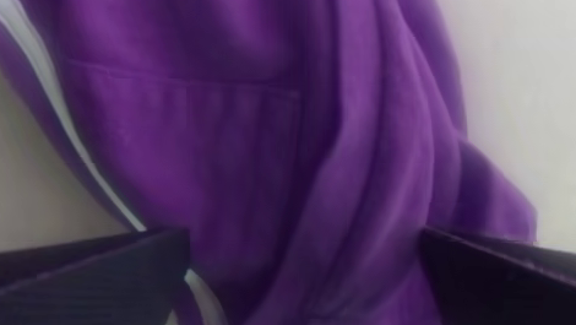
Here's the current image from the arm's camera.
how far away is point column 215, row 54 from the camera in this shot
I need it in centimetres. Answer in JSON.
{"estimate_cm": 10.4}
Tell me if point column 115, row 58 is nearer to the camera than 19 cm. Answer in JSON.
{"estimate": true}
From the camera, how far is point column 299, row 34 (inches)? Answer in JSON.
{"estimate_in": 3.9}
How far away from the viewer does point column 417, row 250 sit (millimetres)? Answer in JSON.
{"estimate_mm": 106}
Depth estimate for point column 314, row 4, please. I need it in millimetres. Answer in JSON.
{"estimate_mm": 97}
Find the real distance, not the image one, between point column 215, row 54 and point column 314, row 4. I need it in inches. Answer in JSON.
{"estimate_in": 1.1}
